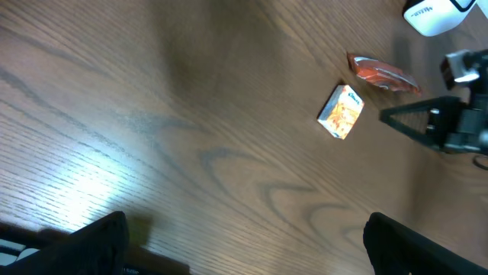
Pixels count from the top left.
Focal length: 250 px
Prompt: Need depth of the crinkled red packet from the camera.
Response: 42.8 centimetres

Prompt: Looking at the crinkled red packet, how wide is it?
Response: 4.1 centimetres

